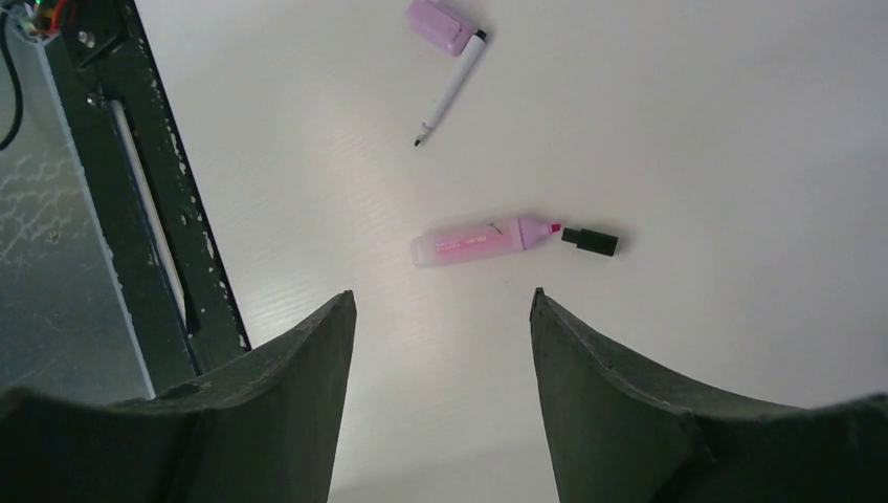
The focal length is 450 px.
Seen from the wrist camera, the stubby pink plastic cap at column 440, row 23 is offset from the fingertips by 0.3 cm left.
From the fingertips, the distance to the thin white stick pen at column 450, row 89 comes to 20.6 cm.
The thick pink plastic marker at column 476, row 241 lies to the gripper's right.
